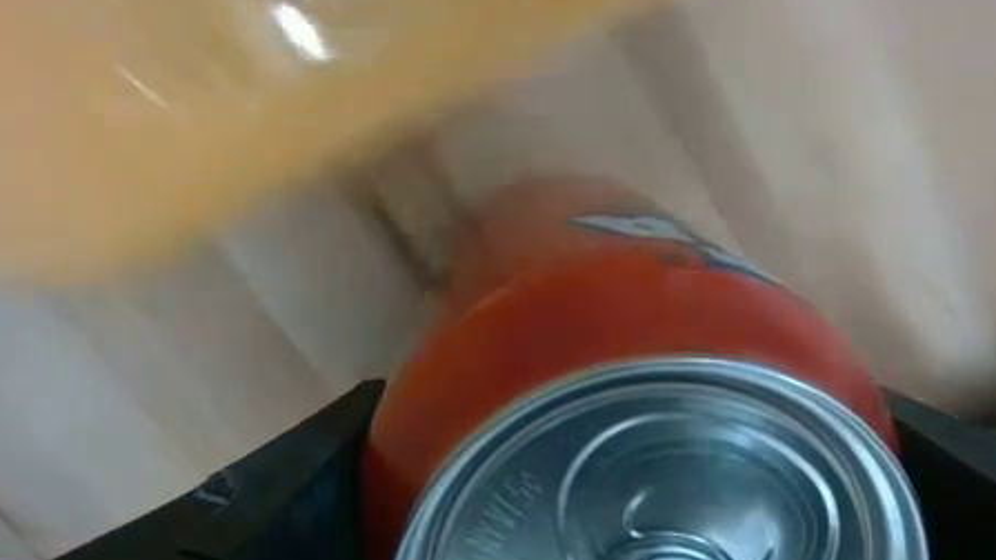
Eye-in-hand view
L/R offset to the red can near x=623, y=376 from the tips in centimeters?
Best guess: 0.5 centimetres to the left.

how far up or down should you move the gripper, in its own frame, to line up on the red can near x=623, y=376 in centimeters?
Just 2.5 centimetres up.

